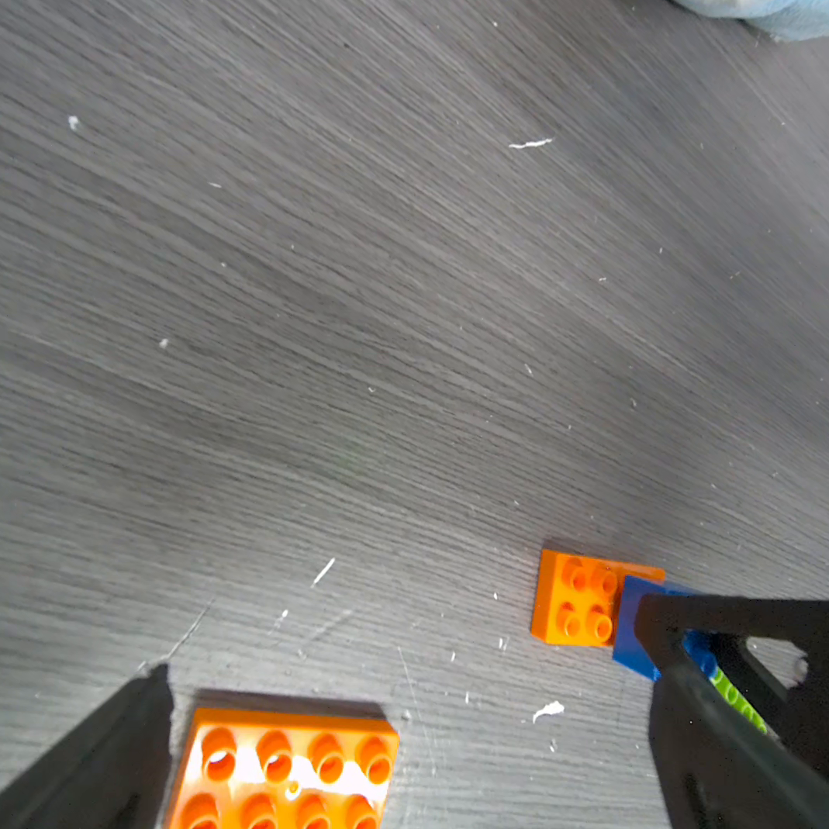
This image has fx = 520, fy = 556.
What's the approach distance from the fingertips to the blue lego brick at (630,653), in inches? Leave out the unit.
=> 3.0
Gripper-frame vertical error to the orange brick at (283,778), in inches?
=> down: 2.5
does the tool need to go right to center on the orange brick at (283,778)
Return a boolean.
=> false
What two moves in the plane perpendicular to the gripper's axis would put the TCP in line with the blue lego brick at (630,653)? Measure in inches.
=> right: 3.5, down: 3.0
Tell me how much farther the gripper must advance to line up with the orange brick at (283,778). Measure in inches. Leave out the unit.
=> 1.0
